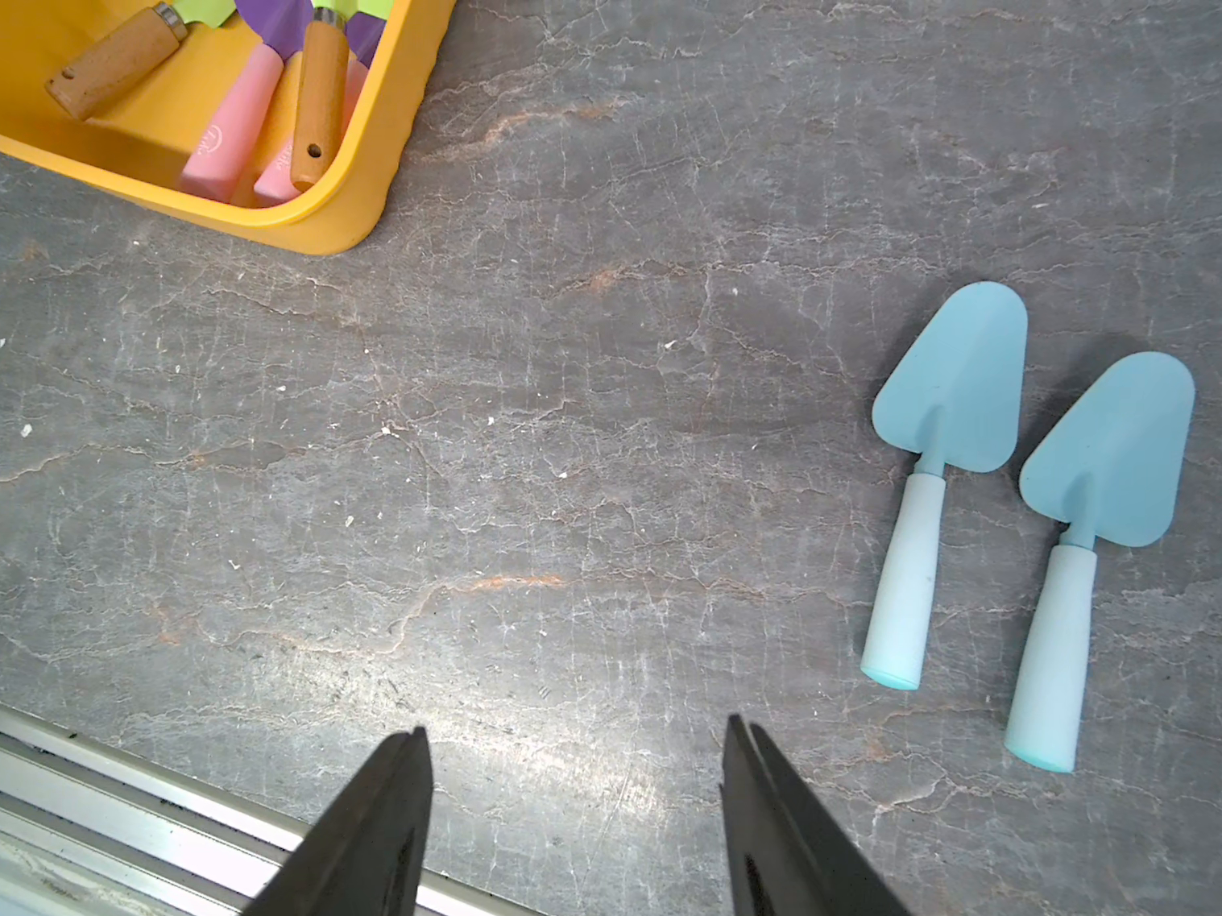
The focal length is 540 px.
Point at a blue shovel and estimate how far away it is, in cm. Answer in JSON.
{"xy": [1101, 474], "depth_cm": 28.2}
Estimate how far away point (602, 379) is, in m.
0.320
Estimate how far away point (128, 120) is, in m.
0.361
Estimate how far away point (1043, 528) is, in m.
0.294
